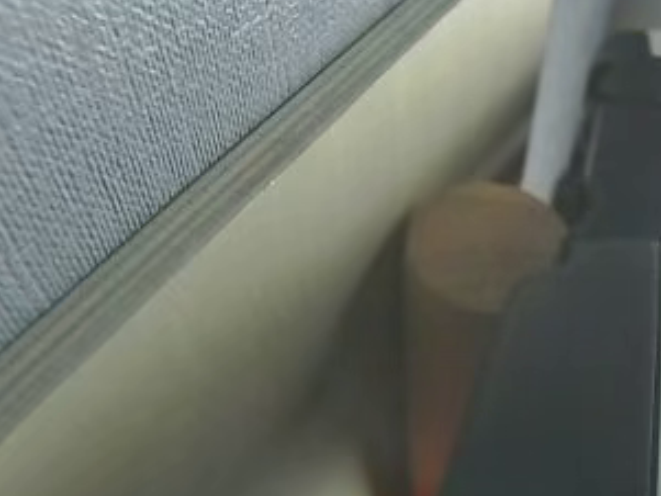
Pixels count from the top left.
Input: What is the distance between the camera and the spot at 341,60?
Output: The depth is 9.4 centimetres.
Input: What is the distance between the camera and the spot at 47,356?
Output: The depth is 6.7 centimetres.
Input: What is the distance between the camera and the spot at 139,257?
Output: The depth is 7.4 centimetres.
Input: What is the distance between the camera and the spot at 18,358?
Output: The depth is 6.7 centimetres.
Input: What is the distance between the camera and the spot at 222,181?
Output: The depth is 8.0 centimetres.
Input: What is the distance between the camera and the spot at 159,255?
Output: The depth is 7.4 centimetres.
